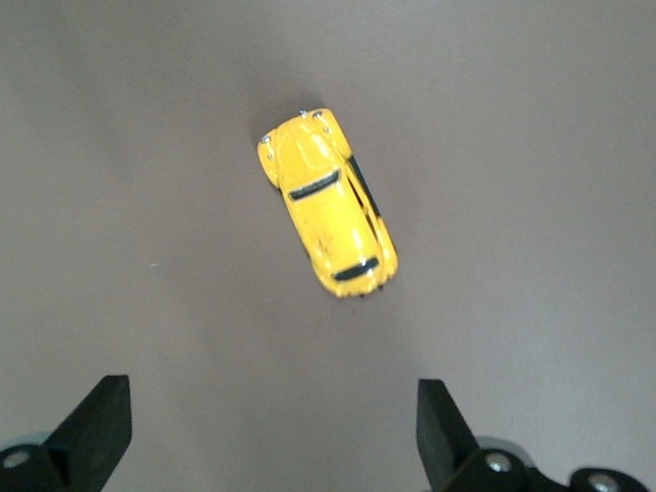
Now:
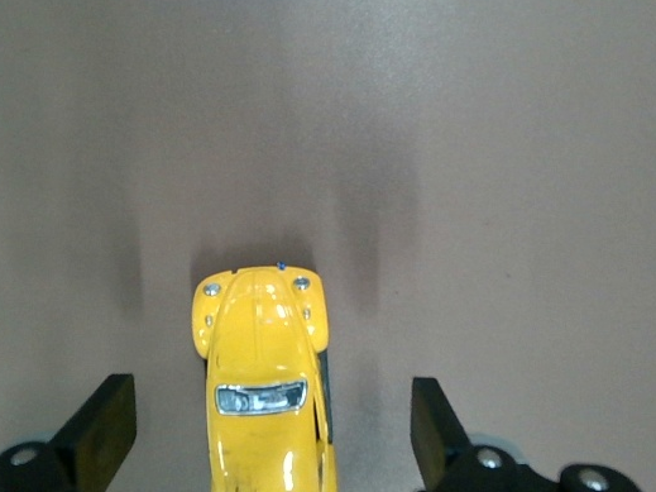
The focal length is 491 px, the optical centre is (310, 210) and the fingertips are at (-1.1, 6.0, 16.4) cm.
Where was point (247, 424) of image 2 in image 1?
[311, 201]
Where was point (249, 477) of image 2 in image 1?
[324, 231]
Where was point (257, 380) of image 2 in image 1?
[310, 179]
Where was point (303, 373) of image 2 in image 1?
[337, 165]
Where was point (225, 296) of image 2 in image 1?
[275, 140]
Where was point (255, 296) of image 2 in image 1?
[294, 135]
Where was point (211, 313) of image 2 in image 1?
[270, 152]
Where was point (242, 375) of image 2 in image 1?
[300, 179]
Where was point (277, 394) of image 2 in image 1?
[324, 181]
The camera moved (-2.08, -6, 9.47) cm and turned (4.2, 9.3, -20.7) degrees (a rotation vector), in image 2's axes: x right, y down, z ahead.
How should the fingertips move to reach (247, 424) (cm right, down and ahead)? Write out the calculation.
In image 1: (311, 201)
Lens distortion: small
Corrected for the turn = (311, 201) rotated by (-4.2, -9.3, 20.7) degrees = (229, 223)
Shift in y = 223 − 424 = -201 px
Pixels from centre = 223 − 210 = 13 px
Depth = (focal length × move down − pixels from centre × move ahead) ÷ shift = (491 × (-6) − 13 × 9.47) ÷ (-201) = (-2946 − 123.11) ÷ (-201) = -3069.11 ÷ (-201) = 15.3 cm
Right of the camera = (x − centre x) × depth ÷ focal length = (247 − 310) × 15.3 ÷ 491 = -2.0 cm
Down from the camera = (y − centre y) × depth ÷ focal length = (424 − 210) × 15.3 ÷ 491 = 6.7 cm
From the fingertips = (right, down, depth) − fingertips = (-2.0, 6.7, 15.3) − (-1.1, 6.0, 16.4) = (-0.9, 0.7, -1.1) cm
If I closed now, would that point be between the fingertips? yes
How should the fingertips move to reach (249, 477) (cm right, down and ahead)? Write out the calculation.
In image 1: (324, 231)
Lens distortion: small
Corrected for the turn = (324, 231) rotated by (-4.2, -9.3, 20.7) degrees = (230, 256)
Shift in y = 256 − 477 = -221 px
Pixels from centre = 256 − 210 = 46 px
Depth = (focal length × move down − pixels from centre × move ahead) ÷ shift = (491 × (-6) − 46 × 9.47) ÷ (-221) = (-2946 − 435.62) ÷ (-221) = -3381.62 ÷ (-221) = 15.3 cm
Right of the camera = (x − centre x) × depth ÷ focal length = (249 − 310) × 15.3 ÷ 491 = -1.9 cm
Down from the camera = (y − centre y) × depth ÷ focal length = (477 − 210) × 15.3 ÷ 491 = 8.3 cm
From the fingertips = (right, down, depth) − fingertips = (-1.9, 8.3, 15.3) − (-1.1, 6.0, 16.4) = (-0.8, 2.3, -1.1) cm
If I closed now, would that point be between the fingertips? no
